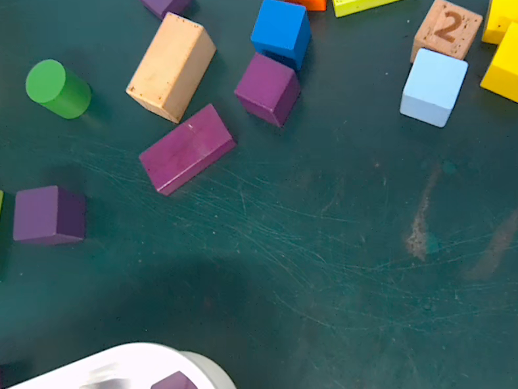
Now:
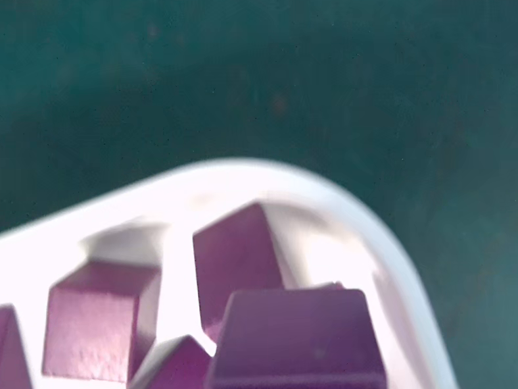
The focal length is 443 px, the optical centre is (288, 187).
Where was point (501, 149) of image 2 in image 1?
[344, 329]
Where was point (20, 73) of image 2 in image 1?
[69, 287]
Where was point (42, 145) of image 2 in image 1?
[75, 328]
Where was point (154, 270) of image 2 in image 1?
out of view
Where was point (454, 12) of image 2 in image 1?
[309, 244]
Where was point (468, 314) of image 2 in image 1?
out of view
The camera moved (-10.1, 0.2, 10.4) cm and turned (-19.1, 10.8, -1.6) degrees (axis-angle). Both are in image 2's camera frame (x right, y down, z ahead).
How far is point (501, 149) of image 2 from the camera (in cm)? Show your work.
In image 1: (344, 329)
Lens distortion: small, but non-square pixels can throw off triangulation
Estimated depth ≈ 17.2 cm
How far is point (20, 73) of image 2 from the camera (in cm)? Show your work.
In image 1: (69, 287)
Lens distortion: small, but non-square pixels can throw off triangulation
Estimated depth ≈ 16.3 cm
